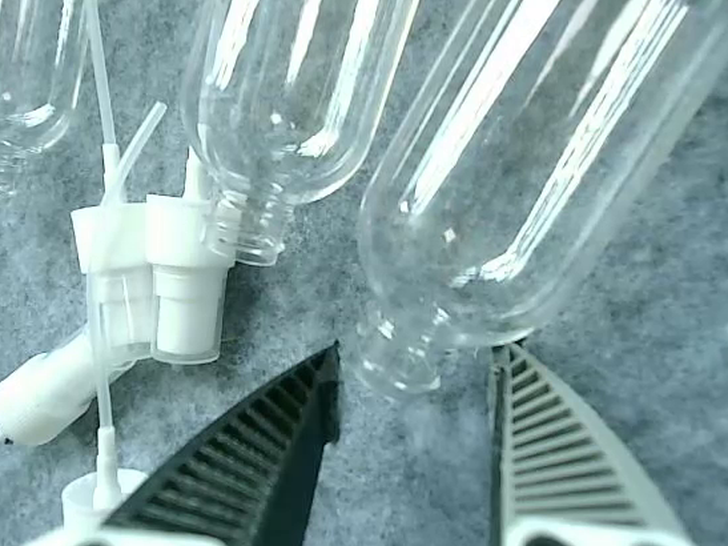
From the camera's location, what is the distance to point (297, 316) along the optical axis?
13.6 cm

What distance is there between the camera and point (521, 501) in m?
0.083

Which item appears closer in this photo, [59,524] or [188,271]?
[188,271]

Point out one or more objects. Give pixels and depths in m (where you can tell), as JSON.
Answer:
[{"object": "clear bottle", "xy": [529, 155]}, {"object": "carpet", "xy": [702, 261], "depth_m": 0.104}]

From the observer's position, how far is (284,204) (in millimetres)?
135

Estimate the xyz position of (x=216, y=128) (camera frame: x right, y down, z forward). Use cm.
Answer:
(-3.4, -3.4, 14.0)

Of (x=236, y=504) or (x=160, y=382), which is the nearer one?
(x=236, y=504)

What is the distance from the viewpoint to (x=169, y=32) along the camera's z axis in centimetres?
14.4

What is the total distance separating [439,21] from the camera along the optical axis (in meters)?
0.119

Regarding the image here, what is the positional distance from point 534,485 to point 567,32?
7.9cm

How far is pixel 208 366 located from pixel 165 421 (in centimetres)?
2.0

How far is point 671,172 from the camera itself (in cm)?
10.5

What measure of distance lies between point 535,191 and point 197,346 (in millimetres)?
87

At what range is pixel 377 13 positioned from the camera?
0.407 feet

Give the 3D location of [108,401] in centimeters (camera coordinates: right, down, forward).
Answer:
(-6.7, 3.4, 15.8)

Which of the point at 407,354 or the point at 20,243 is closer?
the point at 407,354

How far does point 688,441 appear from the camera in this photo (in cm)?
10.7

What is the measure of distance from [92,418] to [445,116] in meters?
0.124
